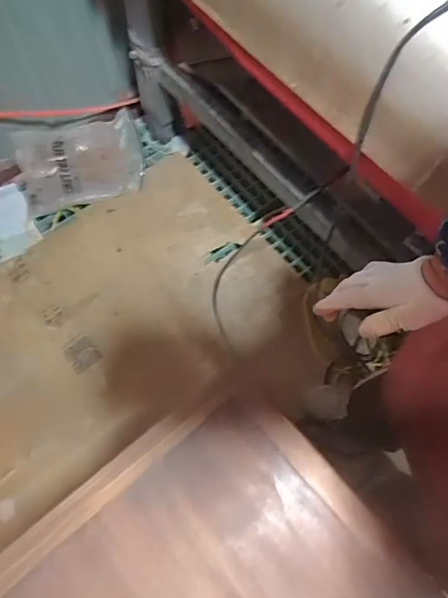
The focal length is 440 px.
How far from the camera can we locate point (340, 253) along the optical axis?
1.054 meters

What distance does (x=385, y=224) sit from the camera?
98.9 cm

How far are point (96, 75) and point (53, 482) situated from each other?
1.085 m

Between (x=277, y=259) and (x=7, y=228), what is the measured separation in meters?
0.765

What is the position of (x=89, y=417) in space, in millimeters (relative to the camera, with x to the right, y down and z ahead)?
(-321, 285, 1029)

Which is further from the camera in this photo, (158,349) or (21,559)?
(158,349)

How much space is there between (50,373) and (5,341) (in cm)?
13.4

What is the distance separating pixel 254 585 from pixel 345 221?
2.552 ft

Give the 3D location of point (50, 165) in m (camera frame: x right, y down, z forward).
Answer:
(-0.489, -0.376, 1.253)

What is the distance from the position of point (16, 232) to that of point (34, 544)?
1003mm

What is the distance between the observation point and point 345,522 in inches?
17.19

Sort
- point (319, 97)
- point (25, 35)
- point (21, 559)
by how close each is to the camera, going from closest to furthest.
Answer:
point (21, 559), point (319, 97), point (25, 35)

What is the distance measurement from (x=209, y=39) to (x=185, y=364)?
2.721 feet

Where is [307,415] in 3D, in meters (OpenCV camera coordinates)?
(0.206, 0.287, 1.058)

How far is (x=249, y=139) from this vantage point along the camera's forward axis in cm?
102.2

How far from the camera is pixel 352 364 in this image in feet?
3.696

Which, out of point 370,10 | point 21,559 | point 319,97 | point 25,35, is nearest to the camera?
point 21,559

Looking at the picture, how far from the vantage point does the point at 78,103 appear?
1.383 meters

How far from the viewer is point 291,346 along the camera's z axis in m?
1.154

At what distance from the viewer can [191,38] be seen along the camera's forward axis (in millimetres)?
1115

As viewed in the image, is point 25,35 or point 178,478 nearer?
point 178,478

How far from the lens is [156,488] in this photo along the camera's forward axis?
0.448m

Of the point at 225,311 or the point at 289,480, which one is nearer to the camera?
the point at 289,480
